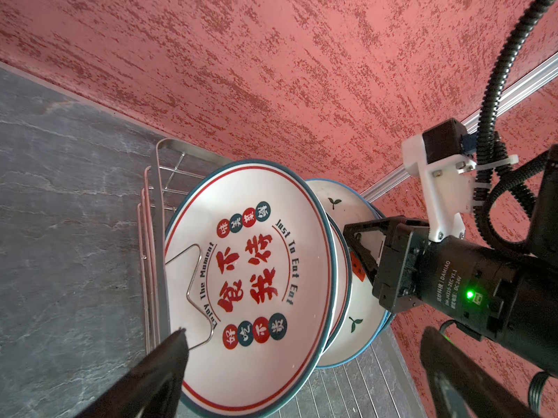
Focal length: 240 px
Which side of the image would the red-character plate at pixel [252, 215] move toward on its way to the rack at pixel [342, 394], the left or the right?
right
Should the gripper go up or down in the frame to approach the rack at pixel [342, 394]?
down
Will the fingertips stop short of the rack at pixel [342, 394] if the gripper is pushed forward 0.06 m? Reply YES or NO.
YES.
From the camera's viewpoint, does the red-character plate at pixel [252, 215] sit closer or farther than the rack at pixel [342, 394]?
closer
